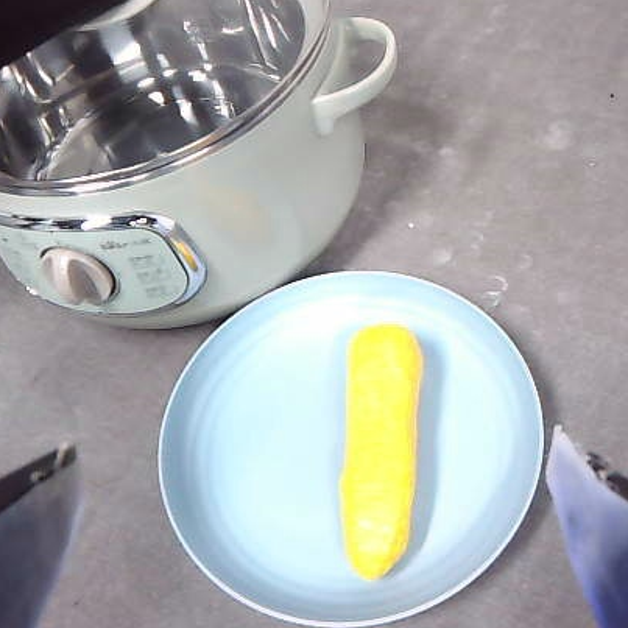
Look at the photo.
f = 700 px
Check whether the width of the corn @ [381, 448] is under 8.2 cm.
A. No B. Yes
B
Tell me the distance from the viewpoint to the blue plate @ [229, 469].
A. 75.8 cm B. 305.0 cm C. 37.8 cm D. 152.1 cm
C
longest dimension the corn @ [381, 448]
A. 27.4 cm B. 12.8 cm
B
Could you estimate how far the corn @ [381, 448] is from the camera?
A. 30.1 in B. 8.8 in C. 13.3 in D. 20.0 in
C
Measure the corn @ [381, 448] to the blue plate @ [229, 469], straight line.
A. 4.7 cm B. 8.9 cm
B
